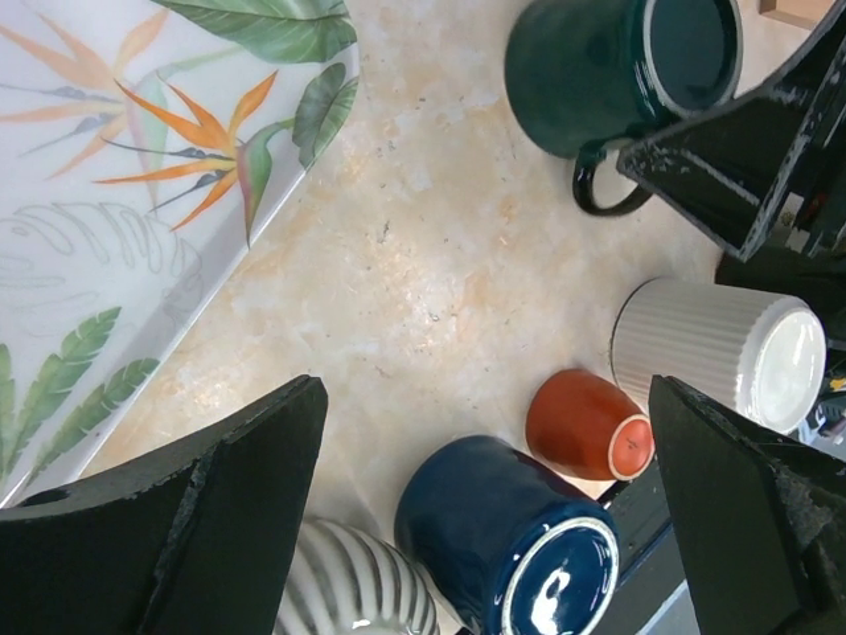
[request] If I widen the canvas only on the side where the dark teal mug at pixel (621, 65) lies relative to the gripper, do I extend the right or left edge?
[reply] right
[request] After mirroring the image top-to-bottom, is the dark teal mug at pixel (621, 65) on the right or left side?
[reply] right
